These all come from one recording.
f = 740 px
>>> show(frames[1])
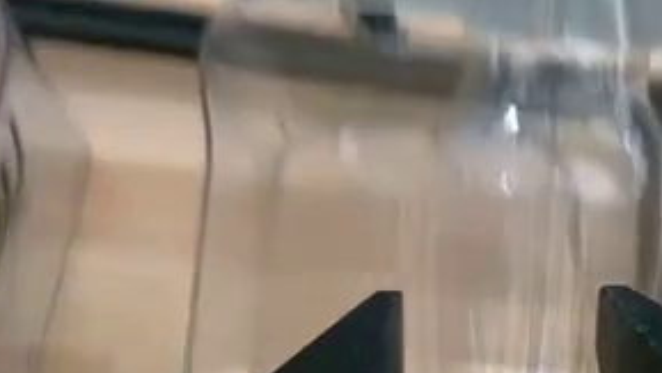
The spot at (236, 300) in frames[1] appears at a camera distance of 13.3 inches.
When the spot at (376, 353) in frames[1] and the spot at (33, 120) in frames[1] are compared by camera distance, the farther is the spot at (33, 120) in frames[1].
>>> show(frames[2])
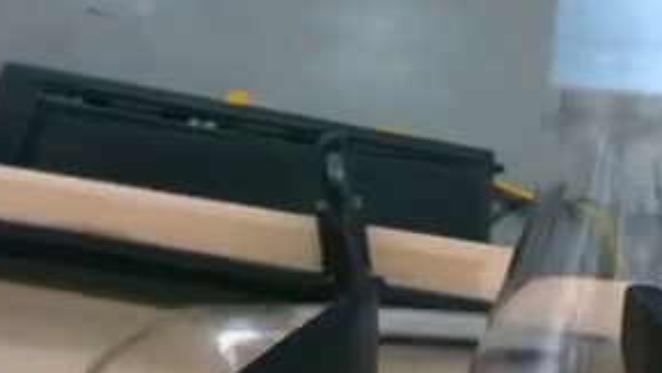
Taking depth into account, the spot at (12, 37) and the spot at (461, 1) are 29.3 inches apart.
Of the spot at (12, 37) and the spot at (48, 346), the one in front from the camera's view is the spot at (48, 346).
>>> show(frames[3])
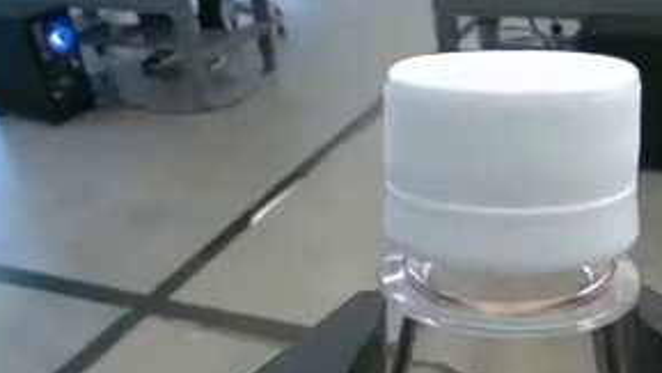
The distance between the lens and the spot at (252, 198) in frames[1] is 13.9 inches.
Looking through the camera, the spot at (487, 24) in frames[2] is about 51.0 inches away.
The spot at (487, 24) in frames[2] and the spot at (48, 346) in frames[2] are 44.5 inches apart.
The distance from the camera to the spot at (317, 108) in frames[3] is 131.3 inches.
